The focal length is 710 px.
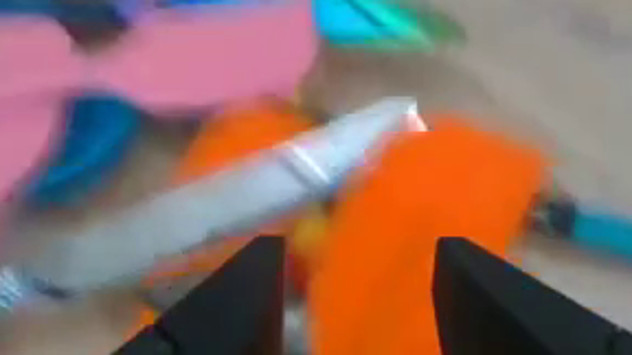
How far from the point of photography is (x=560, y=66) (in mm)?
220

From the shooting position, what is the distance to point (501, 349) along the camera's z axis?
8.1cm

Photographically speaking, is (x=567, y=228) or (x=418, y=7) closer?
(x=567, y=228)

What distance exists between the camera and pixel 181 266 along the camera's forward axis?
7.58 inches

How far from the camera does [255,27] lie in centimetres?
22.0

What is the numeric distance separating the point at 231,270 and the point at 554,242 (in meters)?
0.131

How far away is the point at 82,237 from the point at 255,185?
0.164 ft

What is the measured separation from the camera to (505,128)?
0.214 meters

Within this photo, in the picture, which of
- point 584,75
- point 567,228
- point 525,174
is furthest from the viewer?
point 584,75

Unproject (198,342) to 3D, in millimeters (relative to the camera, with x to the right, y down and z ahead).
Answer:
(-12, 16, 71)

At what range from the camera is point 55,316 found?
211mm

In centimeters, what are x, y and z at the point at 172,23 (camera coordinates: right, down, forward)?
(-4.6, -4.9, 22.3)

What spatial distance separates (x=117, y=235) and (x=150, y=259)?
0.039 ft

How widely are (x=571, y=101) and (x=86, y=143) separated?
14.9 cm

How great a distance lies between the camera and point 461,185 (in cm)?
16.4

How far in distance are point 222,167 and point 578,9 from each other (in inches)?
4.87

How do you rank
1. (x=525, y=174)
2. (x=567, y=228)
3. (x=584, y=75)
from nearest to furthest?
(x=525, y=174) → (x=567, y=228) → (x=584, y=75)

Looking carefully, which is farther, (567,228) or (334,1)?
(334,1)

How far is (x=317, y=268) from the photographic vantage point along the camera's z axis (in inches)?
6.61

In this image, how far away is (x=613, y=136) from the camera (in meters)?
0.208

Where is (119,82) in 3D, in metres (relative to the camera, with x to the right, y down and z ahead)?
(-0.060, -0.029, 0.216)

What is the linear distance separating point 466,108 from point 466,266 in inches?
5.19

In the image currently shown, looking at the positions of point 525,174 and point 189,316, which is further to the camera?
point 525,174
